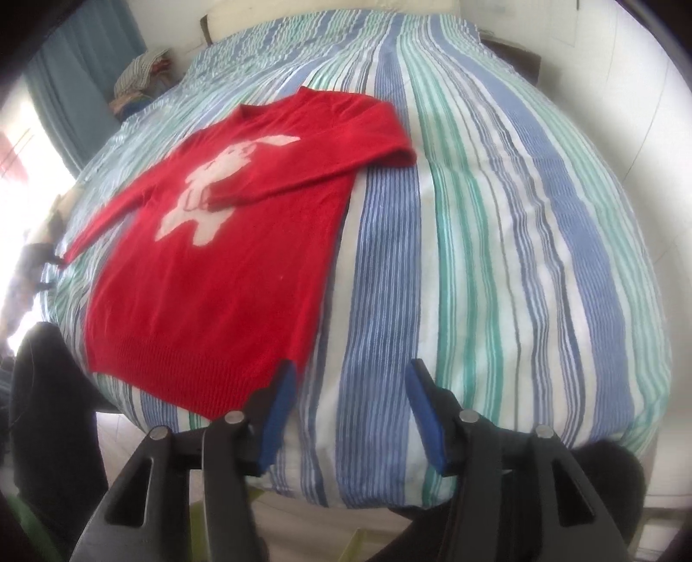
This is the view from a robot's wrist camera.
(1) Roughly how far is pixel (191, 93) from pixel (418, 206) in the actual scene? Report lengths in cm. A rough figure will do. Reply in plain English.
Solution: The real-world distance between pixel (191, 93) and pixel (418, 206) is approximately 115 cm.
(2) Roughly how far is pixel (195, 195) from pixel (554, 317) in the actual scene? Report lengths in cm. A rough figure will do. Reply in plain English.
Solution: The real-world distance between pixel (195, 195) and pixel (554, 317) is approximately 41 cm.
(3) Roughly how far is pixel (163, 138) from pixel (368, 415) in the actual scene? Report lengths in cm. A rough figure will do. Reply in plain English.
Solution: The real-world distance between pixel (163, 138) and pixel (368, 415) is approximately 74 cm.
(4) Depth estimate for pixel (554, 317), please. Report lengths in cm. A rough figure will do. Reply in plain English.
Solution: Looking through the camera, pixel (554, 317) is about 16 cm away.
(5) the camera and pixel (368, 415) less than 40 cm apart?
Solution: yep
